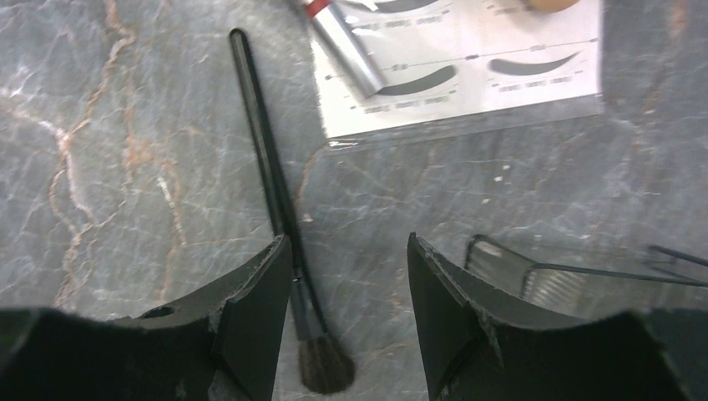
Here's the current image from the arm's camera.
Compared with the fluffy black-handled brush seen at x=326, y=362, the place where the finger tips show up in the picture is higher.
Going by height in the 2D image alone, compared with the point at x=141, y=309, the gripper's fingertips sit higher.
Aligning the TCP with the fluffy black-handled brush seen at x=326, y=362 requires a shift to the left.
